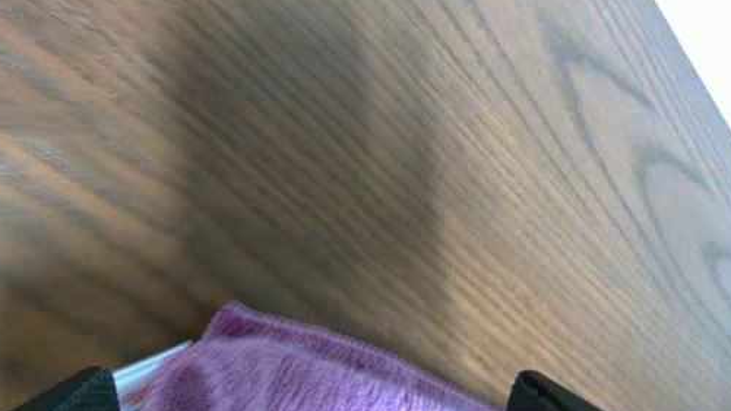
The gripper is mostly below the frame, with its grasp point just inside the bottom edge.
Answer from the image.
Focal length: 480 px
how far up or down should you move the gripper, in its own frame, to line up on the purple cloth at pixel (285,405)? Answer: 42 millimetres down.
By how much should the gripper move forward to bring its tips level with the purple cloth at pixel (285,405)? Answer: 35 millimetres.
